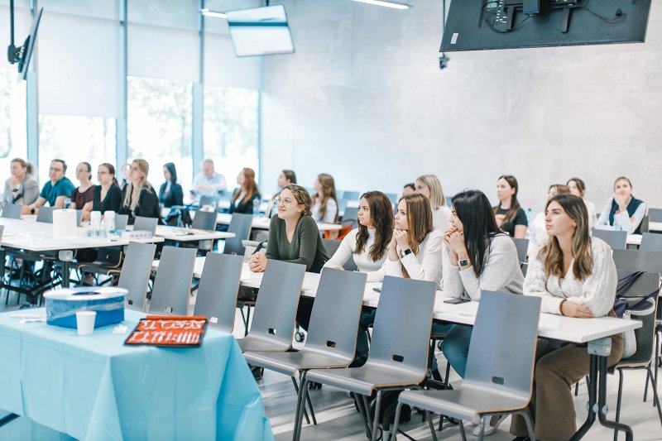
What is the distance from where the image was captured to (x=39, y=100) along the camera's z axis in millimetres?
11547

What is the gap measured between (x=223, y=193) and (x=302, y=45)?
135 inches

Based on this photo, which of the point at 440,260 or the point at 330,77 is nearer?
the point at 440,260

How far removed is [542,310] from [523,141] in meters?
7.24

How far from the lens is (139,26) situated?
498 inches

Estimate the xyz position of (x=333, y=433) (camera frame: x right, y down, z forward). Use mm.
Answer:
(16, 1197, 4230)

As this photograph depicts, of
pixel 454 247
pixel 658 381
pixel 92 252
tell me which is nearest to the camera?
pixel 454 247

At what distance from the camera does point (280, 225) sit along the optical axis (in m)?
5.57

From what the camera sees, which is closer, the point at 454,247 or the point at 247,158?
the point at 454,247

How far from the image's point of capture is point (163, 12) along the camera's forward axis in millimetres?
12930

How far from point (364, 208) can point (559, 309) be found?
1630 mm

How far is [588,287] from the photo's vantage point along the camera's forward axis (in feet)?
12.9

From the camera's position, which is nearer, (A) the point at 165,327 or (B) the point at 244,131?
(A) the point at 165,327

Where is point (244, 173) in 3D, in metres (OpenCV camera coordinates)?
(-1.10, -0.60, 9.62)

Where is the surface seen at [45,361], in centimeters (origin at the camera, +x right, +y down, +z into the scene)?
(-122, 60, 323)

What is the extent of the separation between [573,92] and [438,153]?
2392 millimetres

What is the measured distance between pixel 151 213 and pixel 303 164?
6224 millimetres

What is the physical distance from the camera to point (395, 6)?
35.5 feet

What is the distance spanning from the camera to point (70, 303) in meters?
3.37

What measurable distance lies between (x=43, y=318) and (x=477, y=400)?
204 centimetres

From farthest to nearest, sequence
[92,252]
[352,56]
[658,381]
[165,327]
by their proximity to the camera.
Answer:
[352,56] > [92,252] > [658,381] > [165,327]

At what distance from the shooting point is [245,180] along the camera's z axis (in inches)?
378

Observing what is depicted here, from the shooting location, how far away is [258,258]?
17.4 feet
